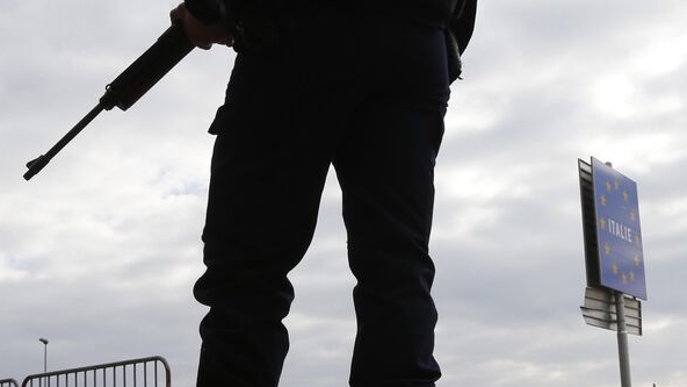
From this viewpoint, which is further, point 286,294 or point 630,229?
point 630,229

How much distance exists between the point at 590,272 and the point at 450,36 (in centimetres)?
1357

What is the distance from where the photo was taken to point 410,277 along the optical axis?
2130 millimetres

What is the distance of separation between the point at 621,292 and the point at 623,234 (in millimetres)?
937

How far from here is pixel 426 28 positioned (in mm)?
2232

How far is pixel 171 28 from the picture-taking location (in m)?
2.58

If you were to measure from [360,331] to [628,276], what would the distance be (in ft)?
48.4

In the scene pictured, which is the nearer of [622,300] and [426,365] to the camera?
[426,365]

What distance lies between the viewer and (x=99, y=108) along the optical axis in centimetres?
290

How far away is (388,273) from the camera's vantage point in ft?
6.98

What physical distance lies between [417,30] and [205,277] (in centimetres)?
70

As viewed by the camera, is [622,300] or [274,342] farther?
[622,300]

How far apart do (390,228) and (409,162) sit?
152mm

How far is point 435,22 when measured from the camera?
226 centimetres

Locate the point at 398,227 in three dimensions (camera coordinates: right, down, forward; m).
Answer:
(0.12, 0.07, 2.15)

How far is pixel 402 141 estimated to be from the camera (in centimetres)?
219

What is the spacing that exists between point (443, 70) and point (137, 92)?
935 millimetres

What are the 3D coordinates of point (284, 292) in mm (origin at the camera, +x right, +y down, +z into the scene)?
(-123, 207, 2118)

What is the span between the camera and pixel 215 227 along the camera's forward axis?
2118 mm

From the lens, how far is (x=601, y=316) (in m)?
16.0

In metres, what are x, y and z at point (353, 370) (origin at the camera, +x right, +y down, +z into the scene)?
(0.02, 0.38, 2.16)
